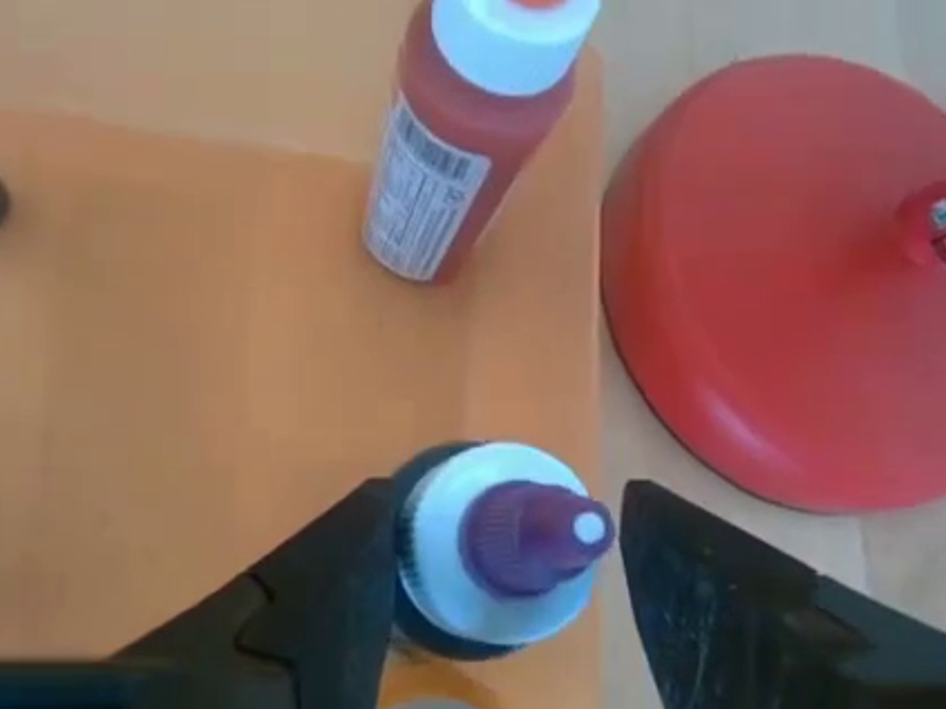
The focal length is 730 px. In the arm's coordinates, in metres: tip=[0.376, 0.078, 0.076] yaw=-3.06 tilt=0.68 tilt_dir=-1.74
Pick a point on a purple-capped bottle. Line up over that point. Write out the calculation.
Purple-capped bottle: at (515, 544)
Going straight down, the gripper lands at: (520, 525)
Offset right in the image ~ -0.007 m
Offset up in the image ~ -0.005 m
Image right, in the arm's axes = (cos(yaw), sin(yaw)) = (cos(-3.06), sin(-3.06)) = (-0.997, -0.082)
Image up, in the arm's axes = (-sin(yaw), cos(yaw)) = (0.082, -0.997)
Move = offset right * image right + offset up * image up = -0.007 * (-0.997, -0.082) + (-0.005) * (0.082, -0.997) = (0.007, 0.006) m
Target = tip + move = (0.376, 0.078) + (0.007, 0.006) = (0.383, 0.084) m
Length of the move = sqrt(0.007**2 + 0.006**2) = 0.009 m
Lined up already (within 0.02 m)? 0.009 < 0.02, so yes
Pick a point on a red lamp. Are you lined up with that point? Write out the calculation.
Red lamp: at (833, 291)
Going straight down, the gripper lands at: (520, 525)
Offset right in the image ~ 0.114 m
Offset up in the image ~ 0.078 m
Image right, in the arm's axes = (cos(yaw), sin(yaw)) = (cos(-3.06), sin(-3.06)) = (-0.997, -0.082)
Image up, in the arm's axes = (-sin(yaw), cos(yaw)) = (0.082, -0.997)
Move = offset right * image right + offset up * image up = 0.114 * (-0.997, -0.082) + 0.078 * (0.082, -0.997) = (-0.107, -0.087) m
Target = tip + move = (0.376, 0.078) + (-0.107, -0.087) = (0.269, -0.009) m
Length of the move = sqrt((-0.107)**2 + (-0.087)**2) = 0.138 m
Lined up (within 0.02 m)? 0.138 >= 0.02, so no
